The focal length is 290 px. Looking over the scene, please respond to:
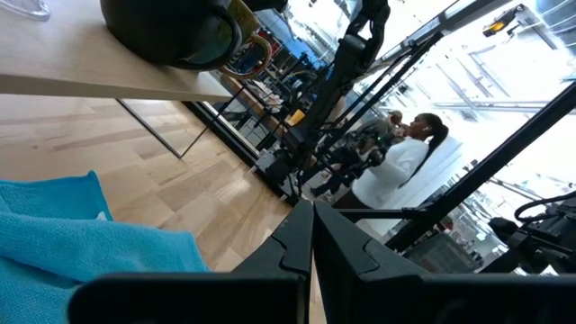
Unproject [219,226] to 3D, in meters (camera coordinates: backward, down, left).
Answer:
(-0.461, 0.098, 0.112)

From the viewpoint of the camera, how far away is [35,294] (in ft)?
0.664

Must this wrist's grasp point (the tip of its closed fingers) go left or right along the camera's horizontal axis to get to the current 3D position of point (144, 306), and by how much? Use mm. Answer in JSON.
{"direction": "left", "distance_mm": 28}

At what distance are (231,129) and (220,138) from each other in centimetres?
8.0

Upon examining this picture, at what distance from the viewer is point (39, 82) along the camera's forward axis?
5.88 inches

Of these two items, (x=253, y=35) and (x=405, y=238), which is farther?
(x=405, y=238)

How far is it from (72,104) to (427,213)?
2.574ft

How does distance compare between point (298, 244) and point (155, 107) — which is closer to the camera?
point (298, 244)

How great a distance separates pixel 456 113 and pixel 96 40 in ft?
15.135

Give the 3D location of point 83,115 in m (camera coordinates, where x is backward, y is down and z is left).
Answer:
(-0.410, -0.069, 0.294)

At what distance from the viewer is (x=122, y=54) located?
260 mm

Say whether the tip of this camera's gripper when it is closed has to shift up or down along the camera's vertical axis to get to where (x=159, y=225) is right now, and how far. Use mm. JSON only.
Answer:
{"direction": "down", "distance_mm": 57}

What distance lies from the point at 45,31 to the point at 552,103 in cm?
90.5

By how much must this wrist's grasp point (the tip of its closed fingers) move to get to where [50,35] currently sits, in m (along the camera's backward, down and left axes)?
(-0.079, -0.104, 0.167)

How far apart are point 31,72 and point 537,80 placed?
4.229 meters

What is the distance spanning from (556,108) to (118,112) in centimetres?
91.5

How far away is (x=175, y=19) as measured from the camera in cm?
27.2

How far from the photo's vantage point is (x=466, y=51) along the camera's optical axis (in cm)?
367.0

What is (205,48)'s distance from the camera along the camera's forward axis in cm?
31.0

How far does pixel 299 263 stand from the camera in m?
0.061

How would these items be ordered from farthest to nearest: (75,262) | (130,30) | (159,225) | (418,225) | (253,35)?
(418,225)
(253,35)
(159,225)
(130,30)
(75,262)

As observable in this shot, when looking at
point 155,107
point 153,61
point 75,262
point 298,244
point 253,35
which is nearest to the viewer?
point 298,244

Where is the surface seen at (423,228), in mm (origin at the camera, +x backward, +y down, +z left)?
(-764, 168, -351)

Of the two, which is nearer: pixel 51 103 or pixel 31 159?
pixel 31 159

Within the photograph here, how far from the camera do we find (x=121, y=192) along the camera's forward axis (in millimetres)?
357

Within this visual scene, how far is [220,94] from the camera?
0.441m

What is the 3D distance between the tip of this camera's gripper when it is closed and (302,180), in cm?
69.5
